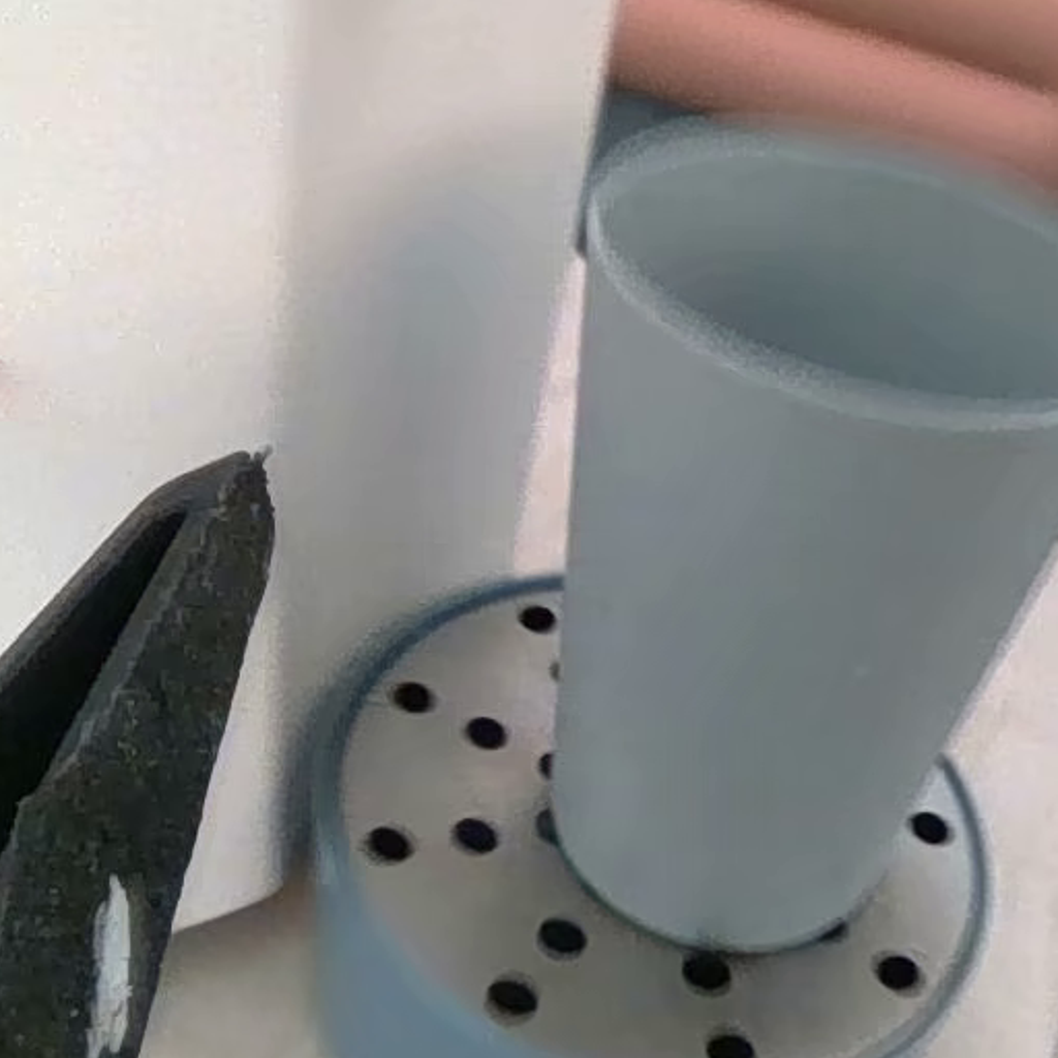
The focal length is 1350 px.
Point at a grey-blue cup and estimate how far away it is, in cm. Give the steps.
Pixel: (881, 337)
Edges: (846, 914), (889, 146)
Span in the image = sqrt((889 - 846)**2 + (914 - 146)**2) = 769 px
Physical span ~ 13.2 cm
Distance = focal length * physical span / span in the image = 1350 * 13.2 / 769 = 23.2 cm
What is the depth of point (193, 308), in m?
0.18
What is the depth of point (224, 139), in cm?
17.3
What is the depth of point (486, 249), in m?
0.25
